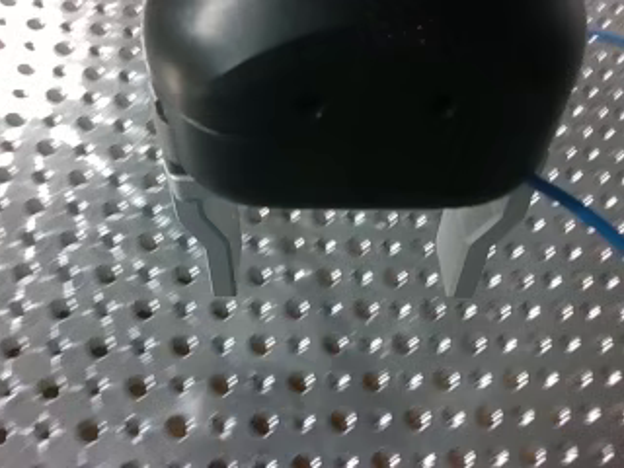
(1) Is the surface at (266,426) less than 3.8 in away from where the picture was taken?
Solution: Nope.
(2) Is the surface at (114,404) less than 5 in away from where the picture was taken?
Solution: Nope.
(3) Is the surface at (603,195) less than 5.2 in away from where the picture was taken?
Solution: Nope.
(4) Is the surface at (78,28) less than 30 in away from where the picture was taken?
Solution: Yep.
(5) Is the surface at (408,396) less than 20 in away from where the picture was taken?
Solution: Yep.
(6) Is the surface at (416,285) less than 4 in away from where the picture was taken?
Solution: Nope.
